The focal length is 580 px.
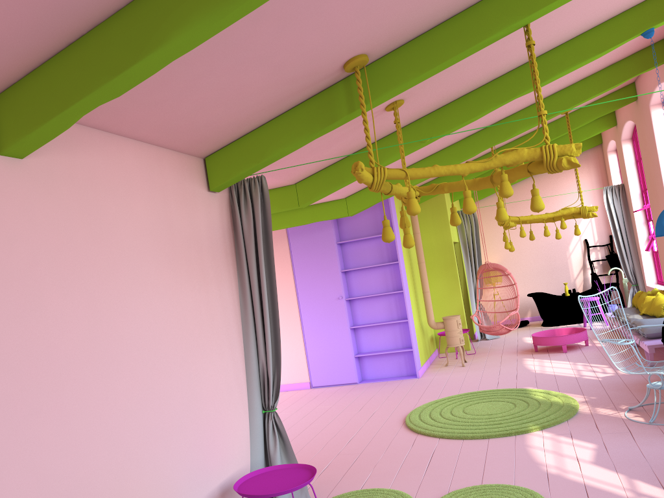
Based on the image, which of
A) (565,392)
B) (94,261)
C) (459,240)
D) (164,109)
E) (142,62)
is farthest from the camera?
(459,240)

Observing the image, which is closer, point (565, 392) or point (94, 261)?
point (94, 261)

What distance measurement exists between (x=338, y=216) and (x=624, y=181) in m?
6.37

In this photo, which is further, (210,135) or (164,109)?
(210,135)

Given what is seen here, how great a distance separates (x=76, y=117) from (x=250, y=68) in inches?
47.5

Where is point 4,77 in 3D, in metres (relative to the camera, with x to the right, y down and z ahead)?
(-1.55, -0.84, 2.73)

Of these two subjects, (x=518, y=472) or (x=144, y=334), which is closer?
(x=144, y=334)

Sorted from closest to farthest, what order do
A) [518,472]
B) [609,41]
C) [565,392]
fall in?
1. [518,472]
2. [609,41]
3. [565,392]

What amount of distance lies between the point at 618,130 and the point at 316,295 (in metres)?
6.69

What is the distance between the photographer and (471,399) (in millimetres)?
7103

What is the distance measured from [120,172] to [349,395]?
583cm

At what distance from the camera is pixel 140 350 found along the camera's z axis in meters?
3.62

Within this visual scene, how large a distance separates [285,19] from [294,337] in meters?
7.05

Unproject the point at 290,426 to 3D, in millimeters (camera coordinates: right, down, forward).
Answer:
(-534, 2180, 7345)

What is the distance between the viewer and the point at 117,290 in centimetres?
350

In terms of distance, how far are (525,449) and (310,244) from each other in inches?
208

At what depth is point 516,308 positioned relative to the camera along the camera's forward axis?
408 inches

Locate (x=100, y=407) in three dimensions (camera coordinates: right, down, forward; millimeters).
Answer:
(-1293, 849, 3215)

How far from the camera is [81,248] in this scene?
3.27 metres

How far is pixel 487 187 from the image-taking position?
484 cm

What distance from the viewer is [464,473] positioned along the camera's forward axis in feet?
15.8

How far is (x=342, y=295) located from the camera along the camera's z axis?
9.45m

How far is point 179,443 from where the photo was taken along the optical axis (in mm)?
3845
